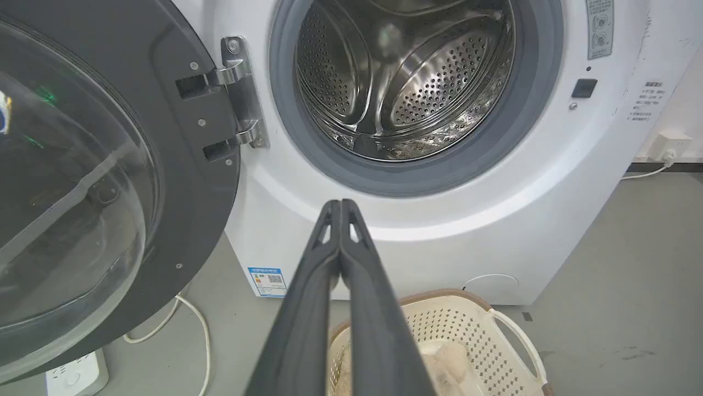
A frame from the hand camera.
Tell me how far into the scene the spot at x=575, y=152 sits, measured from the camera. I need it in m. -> About 0.341 m
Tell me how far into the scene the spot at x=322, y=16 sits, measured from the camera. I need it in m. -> About 0.589 m
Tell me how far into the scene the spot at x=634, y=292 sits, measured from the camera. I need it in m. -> About 0.590 m
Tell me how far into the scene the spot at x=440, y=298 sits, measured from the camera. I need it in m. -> About 0.465 m
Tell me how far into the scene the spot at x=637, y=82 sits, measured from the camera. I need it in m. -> About 0.273 m
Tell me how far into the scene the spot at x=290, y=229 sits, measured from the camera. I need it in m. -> About 0.461 m
